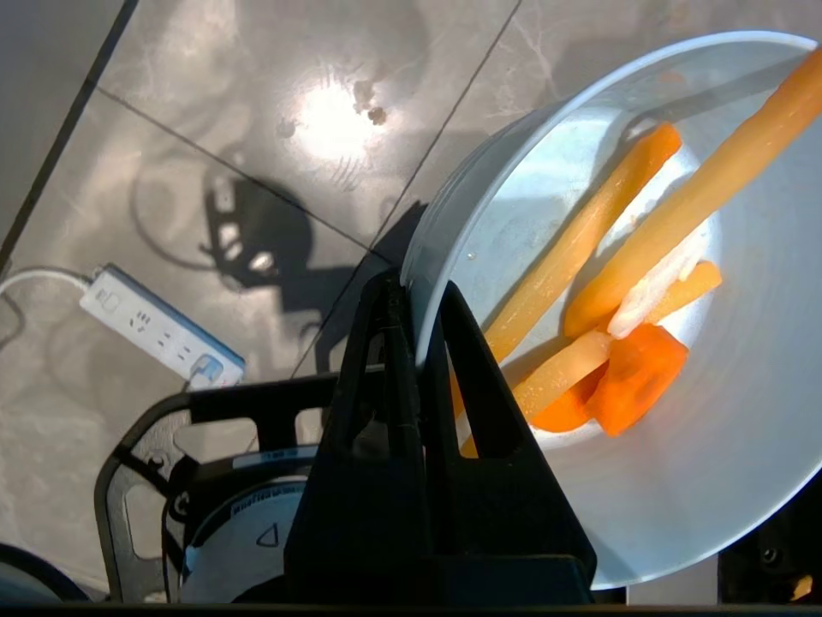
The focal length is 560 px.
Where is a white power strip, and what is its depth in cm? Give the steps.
Position in the image: (118, 301)
Edge pixels: (149, 354), (179, 313)
Span in the image = sqrt((179 - 149)**2 + (354 - 313)**2) = 51 px
Actual span ~ 6.2 cm
Depth = focal length * actual span / span in the image = 560 * 6.2 / 51 = 68.1 cm
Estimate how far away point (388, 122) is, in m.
0.686
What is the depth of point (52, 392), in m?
0.700
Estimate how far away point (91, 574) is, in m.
0.788
